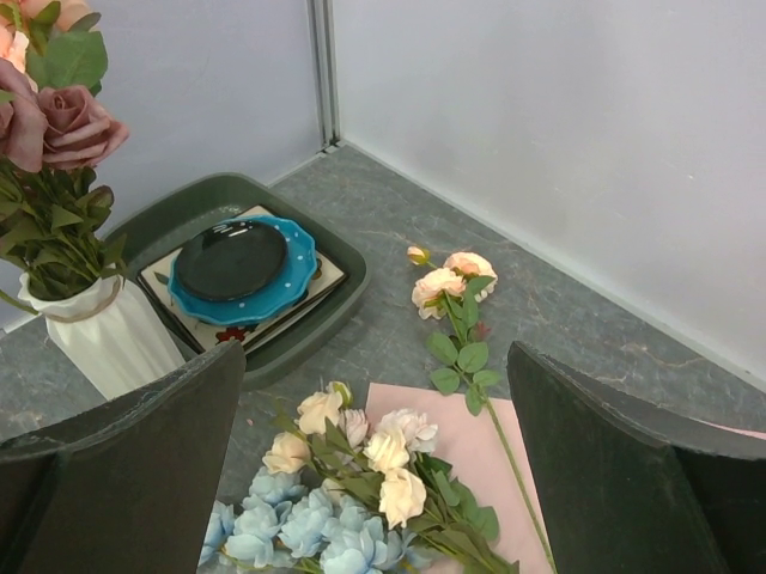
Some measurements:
Q: Planning a pinch grasp on the cream rose @ (402, 490): how wide is it, in centimetres? Round it.
A: 4
Q: Estimate how far from the lens the pink paper @ (469, 443) is. Give it in centimetres. Round it.
A: 53
Q: Please report the distance between the lens and the cream rose @ (402, 490). Give it in centimetres. Round it.
A: 41
